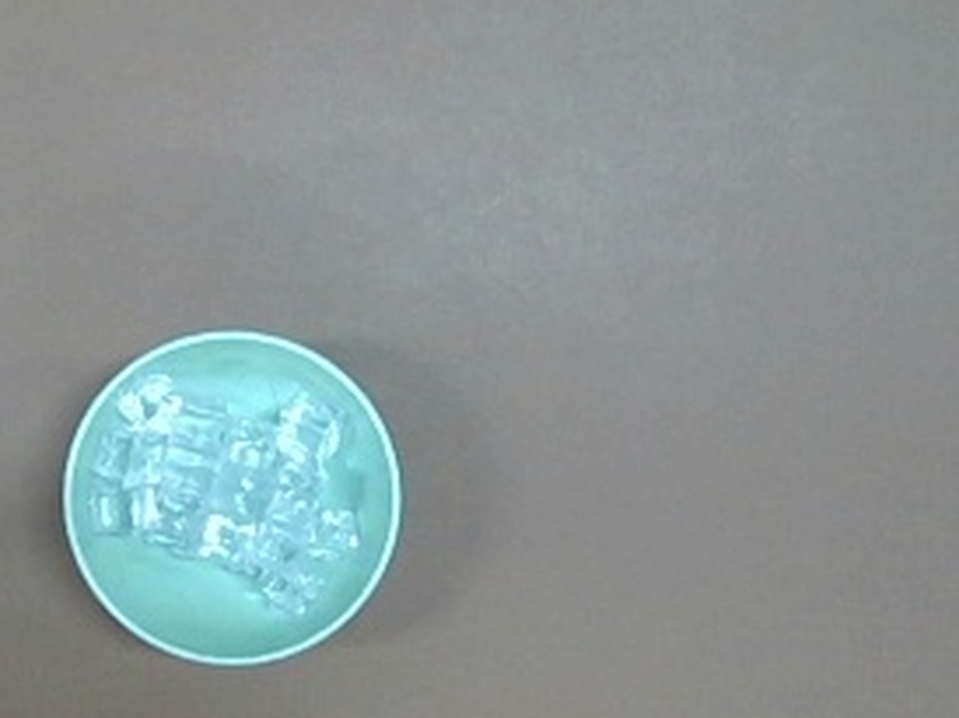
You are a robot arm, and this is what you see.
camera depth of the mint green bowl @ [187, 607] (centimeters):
57
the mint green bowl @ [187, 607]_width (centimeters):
14
